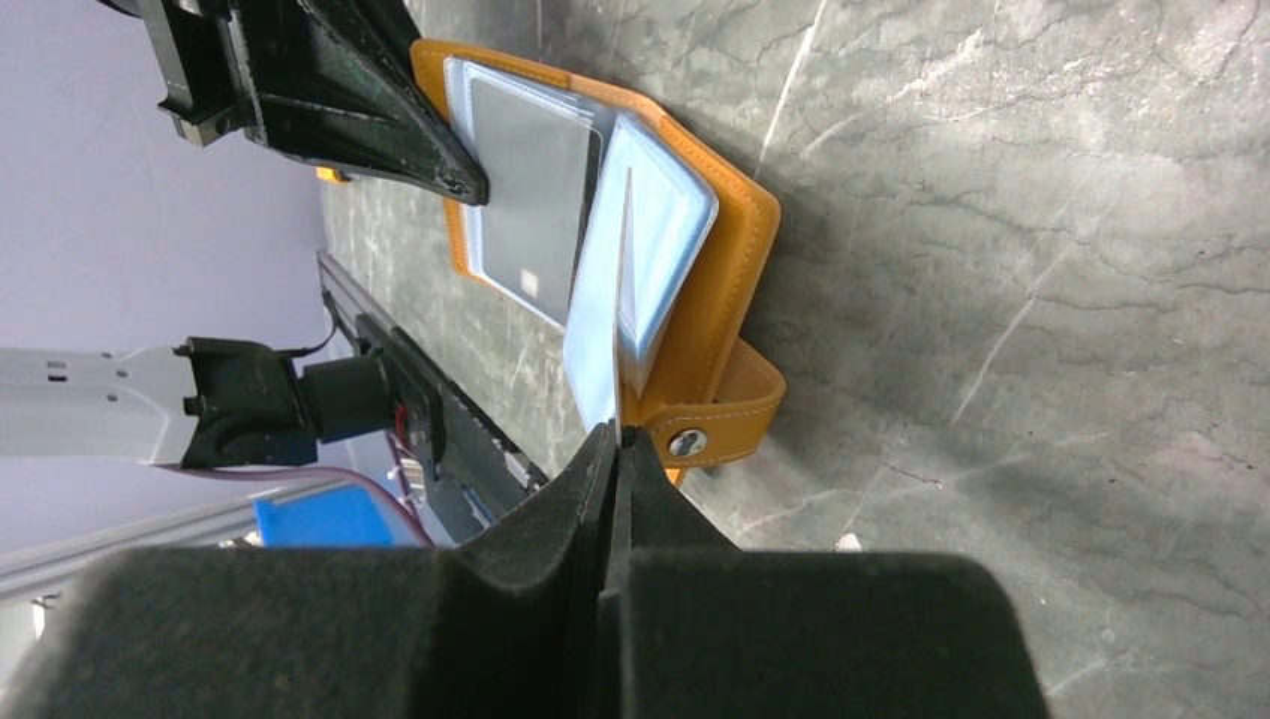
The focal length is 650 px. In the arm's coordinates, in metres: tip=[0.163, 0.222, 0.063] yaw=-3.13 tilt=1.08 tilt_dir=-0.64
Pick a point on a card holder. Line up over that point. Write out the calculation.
Card holder: pixel (716, 373)
Spot straight below the gripper: (698, 417)
Gap right in the image ≈ -0.009 m (as if seen from straight overhead; perspective puts the point's pixel right of the landing spot)
Gap up in the image ≈ 0.006 m
Image right, in the arm's axes = (cos(yaw), sin(yaw)) = (cos(-3.13), sin(-3.13)) = (-1.000, -0.012)
Image up, in the arm's axes = (-sin(yaw), cos(yaw)) = (0.012, -1.000)
Move = gap right × image right + gap up × image up = -0.009 × (-1.000, -0.012) + 0.006 × (0.012, -1.000) = (0.009, -0.006) m
Target = tip + move = (0.163, 0.222) + (0.009, -0.006) = (0.172, 0.216) m
Distance to move = √(0.009² + (-0.006)²) = 0.011 m
Lined up before the move (within 0.02 m)? 0.011 < 0.02, so yes
